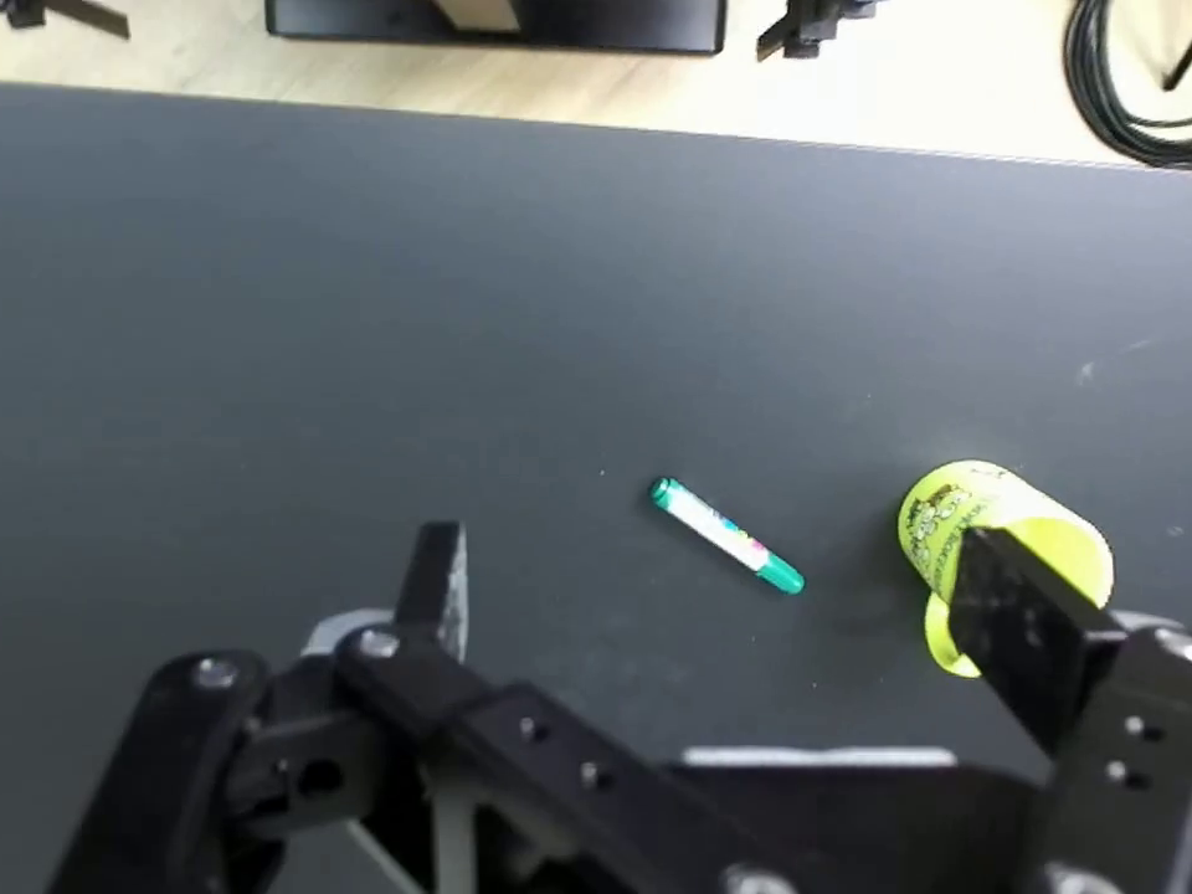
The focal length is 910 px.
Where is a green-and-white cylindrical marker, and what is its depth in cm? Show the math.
Position in the image: (673, 498)
Opposite edges: (655, 484), (800, 591)
Size in pixels = √((800 − 655)² + (591 − 484)²) = 180 px
True size ≈ 12.4 cm
Depth = focal length × true size ÷ size in pixels = 910 × 12.4 ÷ 180 = 62.7 cm
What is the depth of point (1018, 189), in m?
0.54
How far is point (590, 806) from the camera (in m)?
0.08
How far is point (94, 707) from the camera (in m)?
0.66
